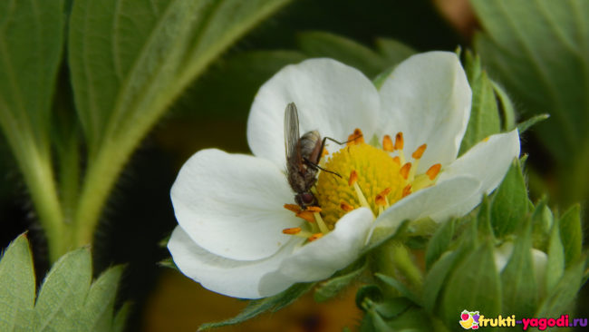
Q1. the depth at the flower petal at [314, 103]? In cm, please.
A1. 8.0 cm, roughly.

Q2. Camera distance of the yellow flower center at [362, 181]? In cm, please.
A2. 7.5 cm.

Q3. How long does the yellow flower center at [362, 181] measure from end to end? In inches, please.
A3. Roughly 0.4 in at its longest.

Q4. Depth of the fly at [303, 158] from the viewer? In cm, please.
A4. It's roughly 7.6 cm from the lens.

